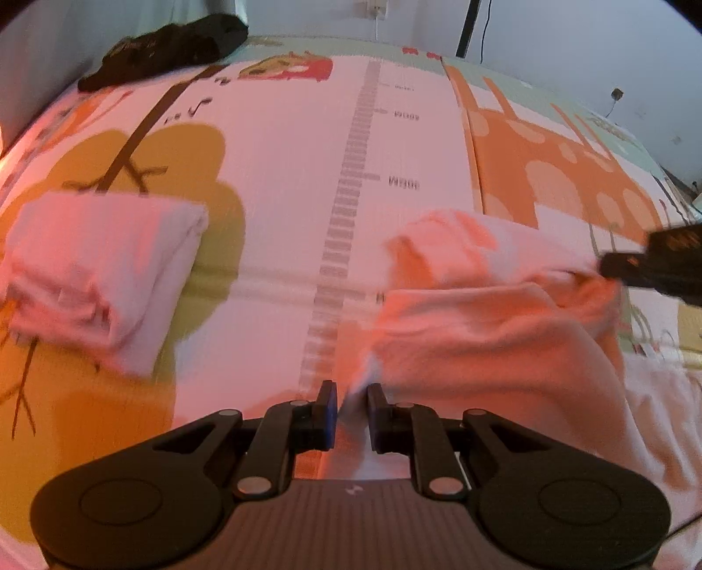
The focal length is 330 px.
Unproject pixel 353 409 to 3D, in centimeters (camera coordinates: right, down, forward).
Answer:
(0.1, 4.7, 14.9)

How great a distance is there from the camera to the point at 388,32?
1099 millimetres

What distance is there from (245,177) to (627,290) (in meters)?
0.398

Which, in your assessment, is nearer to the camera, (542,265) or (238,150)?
(542,265)

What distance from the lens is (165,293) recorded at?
19.2 cm

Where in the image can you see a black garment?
(167, 48)

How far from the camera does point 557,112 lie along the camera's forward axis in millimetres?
439

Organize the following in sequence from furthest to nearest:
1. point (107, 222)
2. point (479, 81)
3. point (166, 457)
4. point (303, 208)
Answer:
point (479, 81) > point (303, 208) > point (107, 222) > point (166, 457)

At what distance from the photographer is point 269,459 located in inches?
2.70

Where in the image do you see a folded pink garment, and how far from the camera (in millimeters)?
(101, 272), 154 millimeters

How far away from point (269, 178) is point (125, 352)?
7.16 inches

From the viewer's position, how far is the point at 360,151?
283mm

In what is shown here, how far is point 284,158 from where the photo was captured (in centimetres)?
27.2

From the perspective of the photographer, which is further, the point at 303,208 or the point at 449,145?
the point at 449,145

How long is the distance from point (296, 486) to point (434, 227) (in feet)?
0.621

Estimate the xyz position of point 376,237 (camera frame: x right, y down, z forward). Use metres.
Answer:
(0.019, -0.054, 0.246)

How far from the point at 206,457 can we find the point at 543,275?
0.697 feet

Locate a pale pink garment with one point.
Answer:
[496, 325]

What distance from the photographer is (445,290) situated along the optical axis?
0.181 meters

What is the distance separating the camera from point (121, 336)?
15.8 cm

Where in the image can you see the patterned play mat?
(281, 184)
